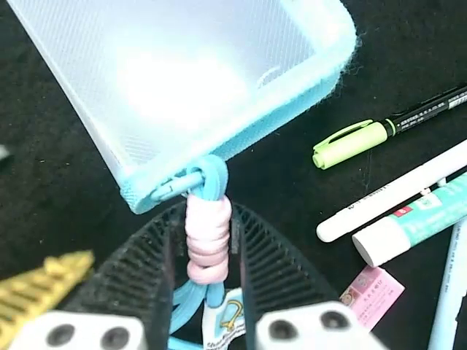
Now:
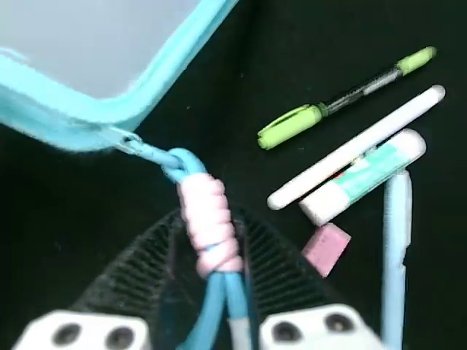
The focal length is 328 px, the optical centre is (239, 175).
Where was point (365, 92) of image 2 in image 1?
[448, 105]
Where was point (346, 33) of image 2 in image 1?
[435, 29]
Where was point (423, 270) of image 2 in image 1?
out of view
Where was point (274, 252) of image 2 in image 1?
on the gripper
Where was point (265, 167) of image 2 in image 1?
[319, 189]
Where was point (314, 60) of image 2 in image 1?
[391, 61]
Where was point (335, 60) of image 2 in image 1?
[417, 63]
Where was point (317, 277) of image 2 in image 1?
on the gripper
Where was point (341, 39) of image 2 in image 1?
[427, 35]
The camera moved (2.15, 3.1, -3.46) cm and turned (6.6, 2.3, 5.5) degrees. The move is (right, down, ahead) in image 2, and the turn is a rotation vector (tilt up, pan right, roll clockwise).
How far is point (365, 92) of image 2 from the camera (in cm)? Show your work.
Match in image 1: (448, 105)
Lens distortion: small
Corrected for the turn = (448, 105) rotated by (-6.6, -2.3, -5.5) degrees = (420, 127)
Disparity in x = 420 − 365 = 55 px
Pixels from centre = 420 − 239 = 181 px
Depth = (focal length × move right − pixels from centre × move ahead) / disparity = (328 × 2.15 − 181 × (-3.46)) / 55 = (705.2 − (-626.26)) / 55 = 1331.46 / 55 = 24.2 cm
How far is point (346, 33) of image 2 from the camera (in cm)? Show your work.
Match in image 1: (435, 29)
Lens distortion: small
Corrected for the turn = (435, 29) rotated by (-6.6, -2.3, -5.5) degrees = (397, 59)
Disparity in x = 397 − 346 = 51 px
Pixels from centre = 397 − 239 = 158 px
Depth = (focal length × move right − pixels from centre × move ahead) / disparity = (328 × 2.15 − 158 × (-3.46)) / 51 = (705.2 − (-546.68)) / 51 = 1251.88 / 51 = 24.5 cm
